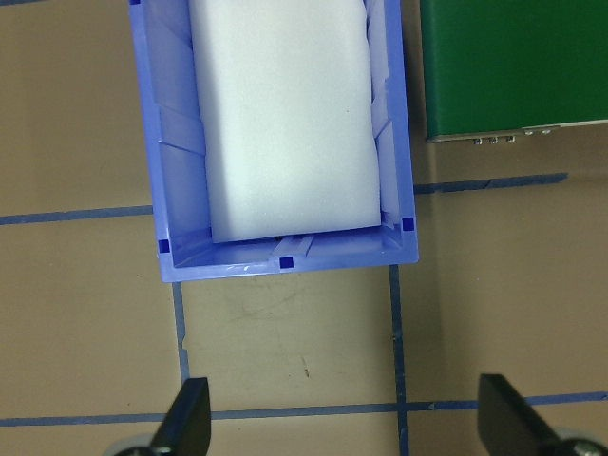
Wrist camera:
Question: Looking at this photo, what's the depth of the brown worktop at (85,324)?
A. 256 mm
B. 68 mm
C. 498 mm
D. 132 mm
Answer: C

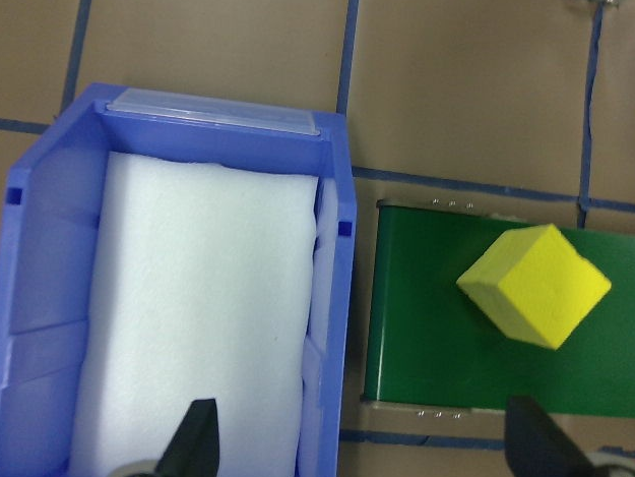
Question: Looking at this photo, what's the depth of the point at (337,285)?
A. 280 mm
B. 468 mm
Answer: A

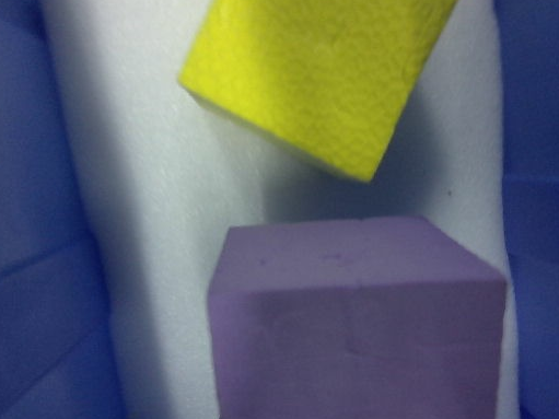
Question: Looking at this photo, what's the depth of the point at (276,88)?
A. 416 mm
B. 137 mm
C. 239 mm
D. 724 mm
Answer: B

